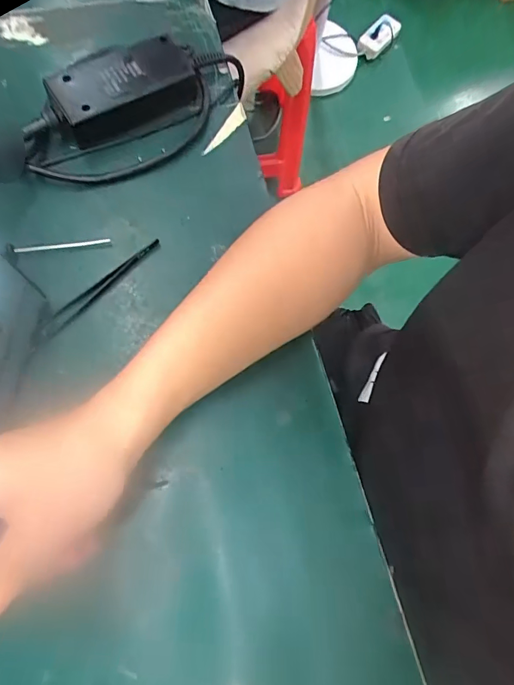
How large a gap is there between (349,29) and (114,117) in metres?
1.310

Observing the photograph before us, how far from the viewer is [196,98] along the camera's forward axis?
0.387m

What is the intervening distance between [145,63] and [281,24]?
500 mm

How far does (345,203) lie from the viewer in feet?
0.996

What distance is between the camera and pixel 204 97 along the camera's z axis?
392 millimetres

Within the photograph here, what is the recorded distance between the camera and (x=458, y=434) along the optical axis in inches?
12.68

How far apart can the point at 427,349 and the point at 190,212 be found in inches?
8.86

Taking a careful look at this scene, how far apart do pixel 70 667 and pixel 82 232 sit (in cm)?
30.3

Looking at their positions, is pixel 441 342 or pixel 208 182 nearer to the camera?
pixel 441 342

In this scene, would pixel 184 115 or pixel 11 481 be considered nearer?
pixel 11 481

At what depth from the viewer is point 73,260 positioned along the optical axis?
342 mm

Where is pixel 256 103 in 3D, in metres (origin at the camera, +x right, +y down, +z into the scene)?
(-0.001, -0.670, 1.215)

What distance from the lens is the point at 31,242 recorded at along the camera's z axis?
339 millimetres

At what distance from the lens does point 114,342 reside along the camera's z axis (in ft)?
1.074

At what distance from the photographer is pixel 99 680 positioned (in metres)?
0.272

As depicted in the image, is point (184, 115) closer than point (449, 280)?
No

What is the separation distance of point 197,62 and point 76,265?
0.690ft

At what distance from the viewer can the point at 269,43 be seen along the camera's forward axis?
0.743 m

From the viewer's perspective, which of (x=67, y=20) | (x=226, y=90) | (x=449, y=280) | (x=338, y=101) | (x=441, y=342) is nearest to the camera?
(x=449, y=280)

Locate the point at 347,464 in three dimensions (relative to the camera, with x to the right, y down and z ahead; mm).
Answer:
(68, 91, 323)

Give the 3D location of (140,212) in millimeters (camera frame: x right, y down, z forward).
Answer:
(-98, -109, 362)

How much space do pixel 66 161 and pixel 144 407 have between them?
243 millimetres

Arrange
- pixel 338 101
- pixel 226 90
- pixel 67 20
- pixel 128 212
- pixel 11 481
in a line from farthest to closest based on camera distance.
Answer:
pixel 338 101 > pixel 67 20 > pixel 226 90 > pixel 128 212 > pixel 11 481
